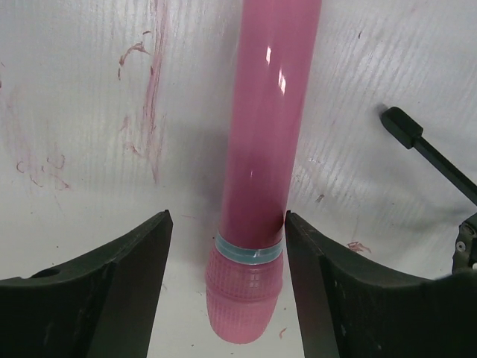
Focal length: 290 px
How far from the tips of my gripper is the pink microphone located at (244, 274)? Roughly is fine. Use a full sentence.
The straight-line distance between the gripper tips and the pink microphone located at (244, 274) is 3 cm.
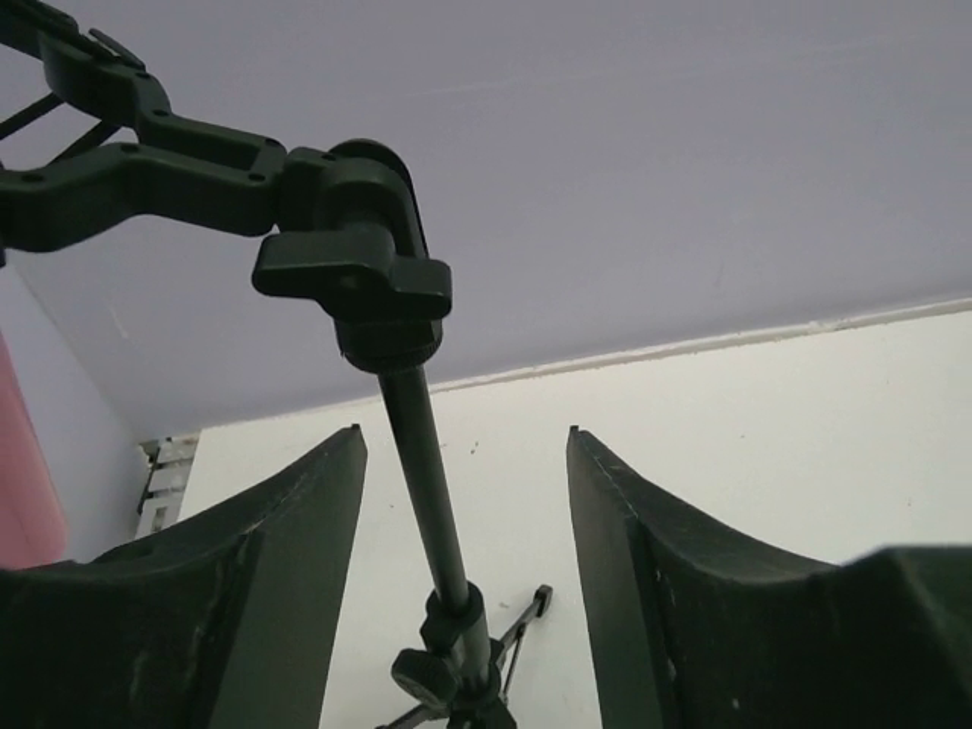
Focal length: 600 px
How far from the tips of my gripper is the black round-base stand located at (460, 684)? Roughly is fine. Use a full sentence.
The straight-line distance between the gripper tips and the black round-base stand located at (460, 684) is 11 cm.
